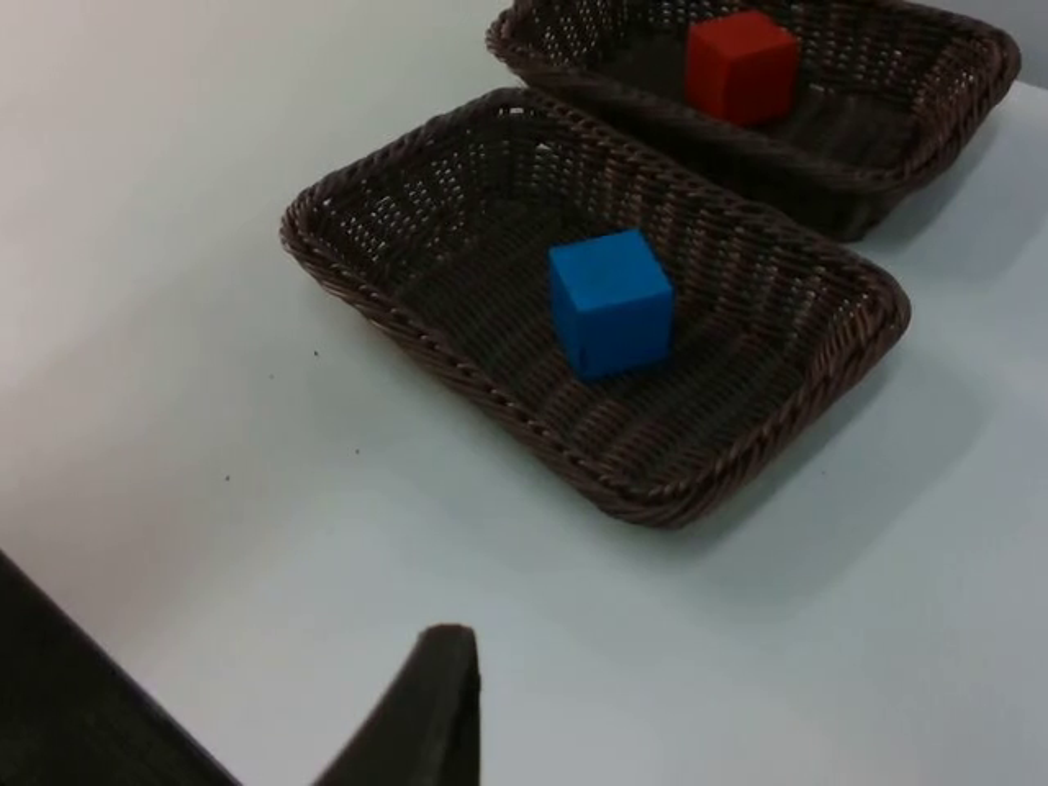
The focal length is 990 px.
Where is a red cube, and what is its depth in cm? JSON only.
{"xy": [744, 66], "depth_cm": 60.6}
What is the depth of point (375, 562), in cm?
46.2
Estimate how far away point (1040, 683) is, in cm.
40.9
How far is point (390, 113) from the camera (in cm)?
70.8
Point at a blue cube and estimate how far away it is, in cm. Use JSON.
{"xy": [609, 303], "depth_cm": 47.7}
